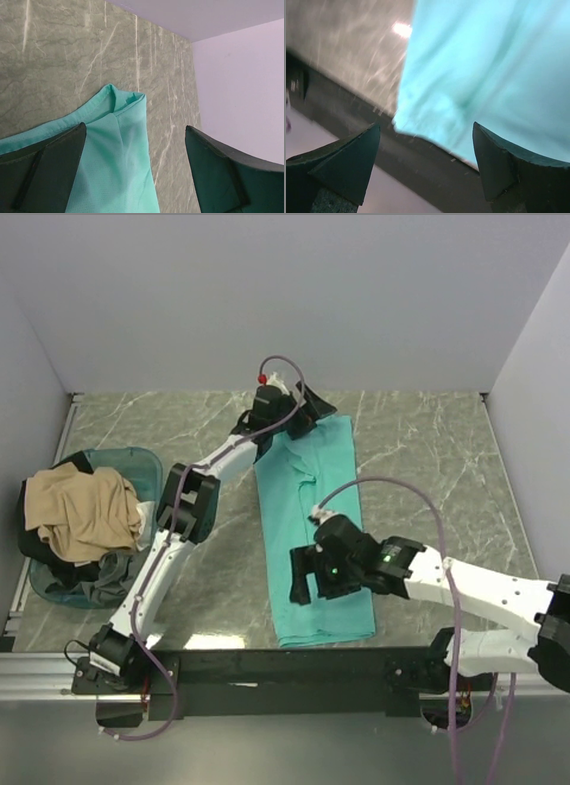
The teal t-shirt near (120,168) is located 51 mm from the end effector's fingertips.
